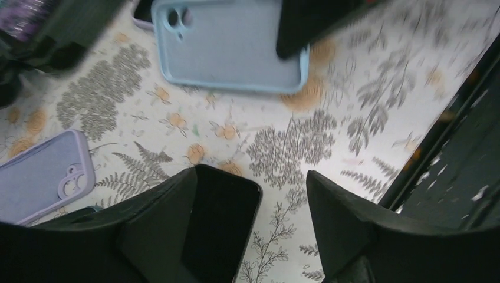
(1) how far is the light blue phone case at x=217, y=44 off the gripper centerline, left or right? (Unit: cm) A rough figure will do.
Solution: left: 3 centimetres
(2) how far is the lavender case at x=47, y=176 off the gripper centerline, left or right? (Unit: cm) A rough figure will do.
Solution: left: 22 centimetres
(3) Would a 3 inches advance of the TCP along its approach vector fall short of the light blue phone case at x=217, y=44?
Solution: yes
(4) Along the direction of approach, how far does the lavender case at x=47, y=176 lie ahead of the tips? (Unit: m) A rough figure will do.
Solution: around 0.07 metres
